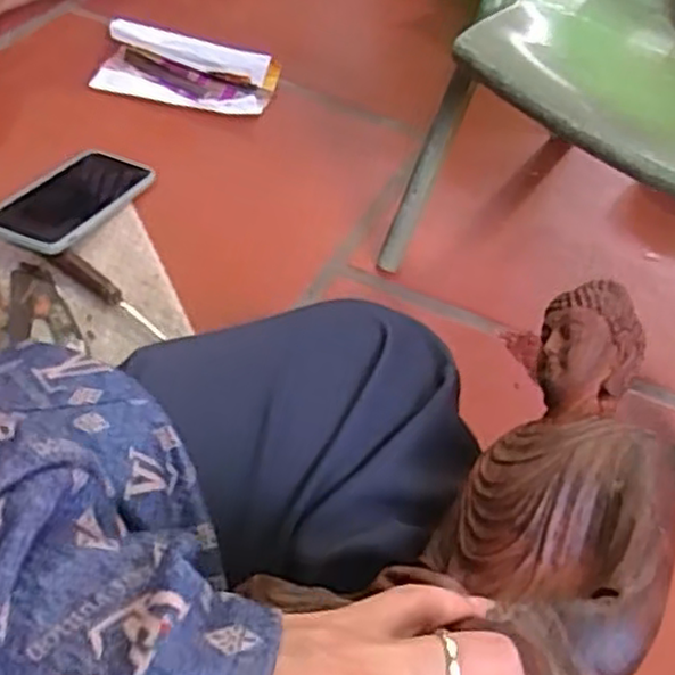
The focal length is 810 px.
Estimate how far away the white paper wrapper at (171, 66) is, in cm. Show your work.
Opposite edges: (111, 55), (273, 94)
Actual span ~ 19.5 cm
Span in pixels = sqrt((273 - 111)**2 + (94 - 55)**2) = 167 px
Depth = focal length * actual span / span in pixels = 810 * 19.5 / 167 = 94.6 cm
